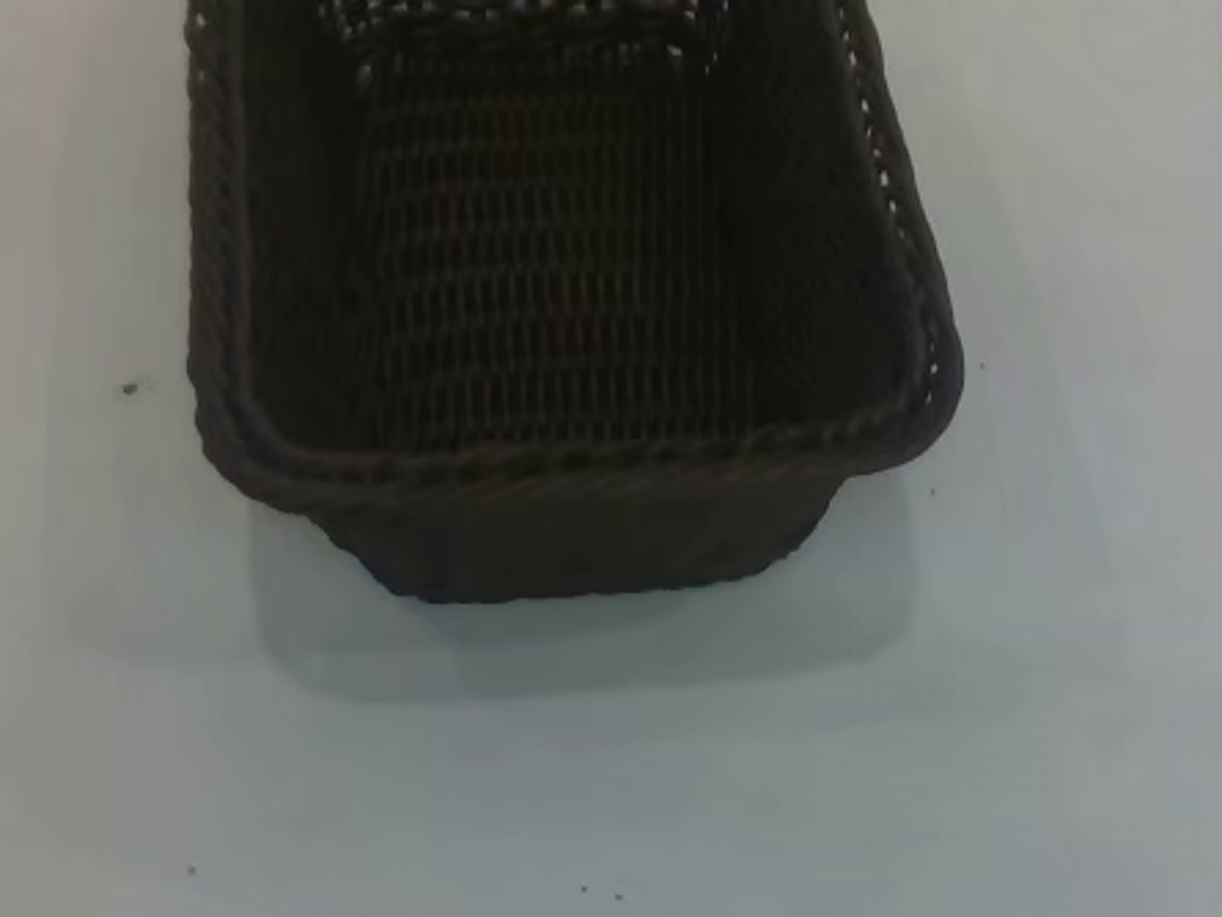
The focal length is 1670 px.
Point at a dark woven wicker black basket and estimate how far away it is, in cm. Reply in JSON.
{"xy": [589, 454], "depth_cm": 41.0}
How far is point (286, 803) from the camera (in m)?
0.477
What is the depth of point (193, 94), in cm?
47.7
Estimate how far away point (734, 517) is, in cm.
45.6
